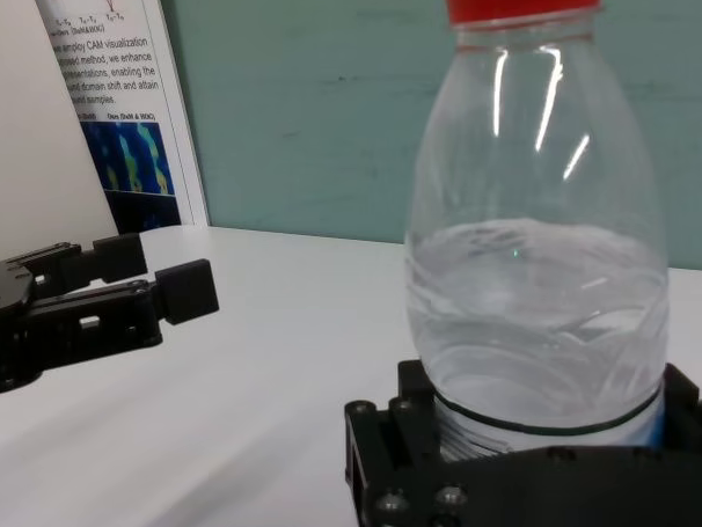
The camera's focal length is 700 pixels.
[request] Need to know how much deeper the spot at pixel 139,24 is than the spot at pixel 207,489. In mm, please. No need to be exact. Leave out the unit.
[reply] 404
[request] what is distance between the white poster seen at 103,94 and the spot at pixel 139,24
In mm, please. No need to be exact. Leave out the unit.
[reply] 113
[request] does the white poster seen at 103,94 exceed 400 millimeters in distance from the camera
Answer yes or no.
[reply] Yes.
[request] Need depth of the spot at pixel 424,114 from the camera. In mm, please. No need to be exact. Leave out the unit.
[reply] 635
